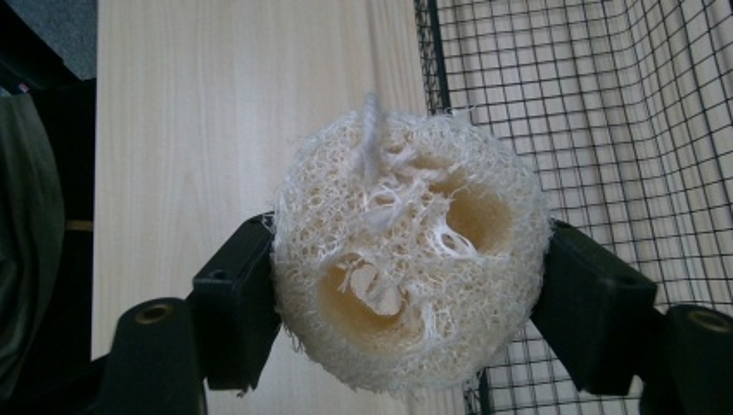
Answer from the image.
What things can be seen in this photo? A loofah sponge, black gripper jaws, a light wooden table and a black wire basket are in view.
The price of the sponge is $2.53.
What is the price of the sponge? The sponge costs $2.53.
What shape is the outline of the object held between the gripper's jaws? Roughly round
Point column 554, row 270 — depth? Use a full sentence. Looking through the camera, point column 554, row 270 is about 7.6 cm away.
Range to the pale round loofah sponge at pixel column 407, row 255? Use a full sentence. The pale round loofah sponge at pixel column 407, row 255 sits 6.7 cm from the camera.
At what distance from the camera does point column 37, row 163 appear? Use a full sentence. The camera is separated from point column 37, row 163 by 35.9 cm.
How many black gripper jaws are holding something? Two jaws
